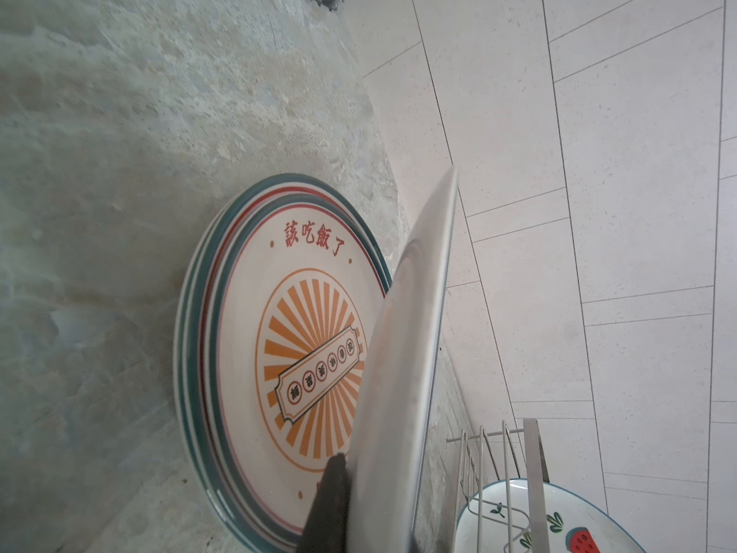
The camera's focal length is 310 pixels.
Which one's nearer, the spot at pixel (55, 363) or the spot at pixel (146, 212)?
The spot at pixel (55, 363)
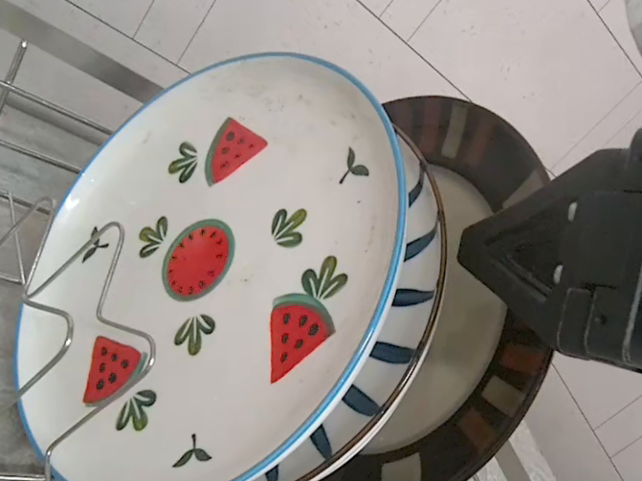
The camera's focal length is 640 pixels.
Which one's nearer, the spot at pixel (206, 54) or the spot at pixel (503, 255)?
The spot at pixel (503, 255)
